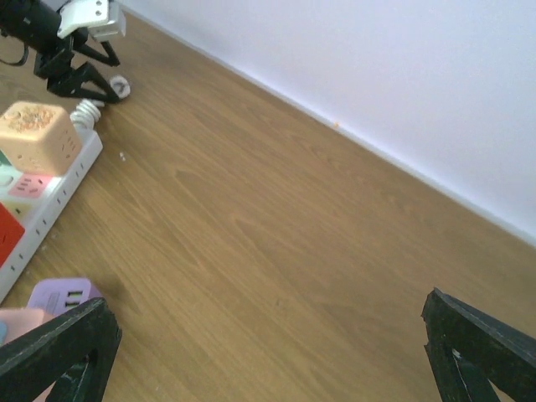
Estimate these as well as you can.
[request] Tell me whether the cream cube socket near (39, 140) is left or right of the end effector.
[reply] My answer: left.
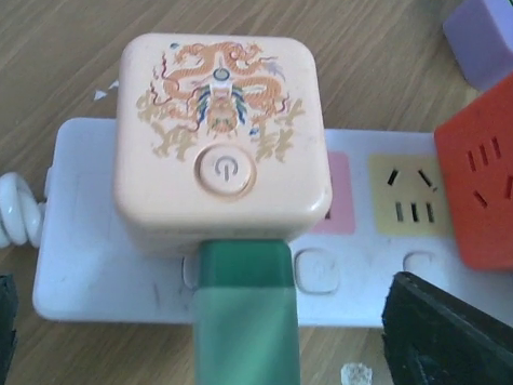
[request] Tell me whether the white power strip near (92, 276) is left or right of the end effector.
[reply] My answer: left.
